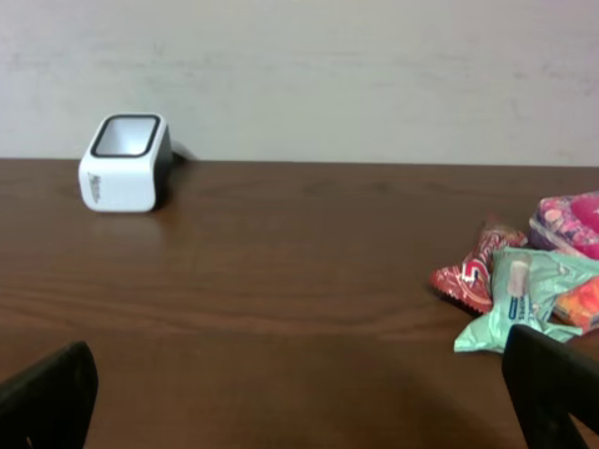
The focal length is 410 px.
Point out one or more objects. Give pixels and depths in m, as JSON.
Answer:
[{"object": "red packet", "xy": [471, 275], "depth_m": 0.327}, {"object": "teal packet", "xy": [524, 299], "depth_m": 0.306}]

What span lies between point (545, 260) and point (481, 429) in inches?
5.96

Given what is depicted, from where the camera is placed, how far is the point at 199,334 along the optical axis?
12.58 inches

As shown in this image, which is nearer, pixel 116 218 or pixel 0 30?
pixel 116 218

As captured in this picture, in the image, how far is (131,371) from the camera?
0.951 feet

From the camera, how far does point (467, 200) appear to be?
0.52m

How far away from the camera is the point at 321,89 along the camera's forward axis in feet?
1.83

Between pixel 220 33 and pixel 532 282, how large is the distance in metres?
0.46

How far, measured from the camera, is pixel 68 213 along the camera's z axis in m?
0.48

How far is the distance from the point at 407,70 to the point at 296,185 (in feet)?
0.70

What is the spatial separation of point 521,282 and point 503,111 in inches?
13.57

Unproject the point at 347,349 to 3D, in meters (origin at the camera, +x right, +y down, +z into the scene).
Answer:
(0.036, 0.095, 0.309)

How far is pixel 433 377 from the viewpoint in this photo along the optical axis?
28.8 cm

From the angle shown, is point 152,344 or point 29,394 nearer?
point 29,394

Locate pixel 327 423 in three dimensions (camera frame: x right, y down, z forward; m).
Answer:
(0.018, 0.127, 0.258)

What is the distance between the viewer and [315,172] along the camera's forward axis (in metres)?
0.58

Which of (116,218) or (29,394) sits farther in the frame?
(116,218)

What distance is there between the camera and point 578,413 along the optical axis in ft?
0.24
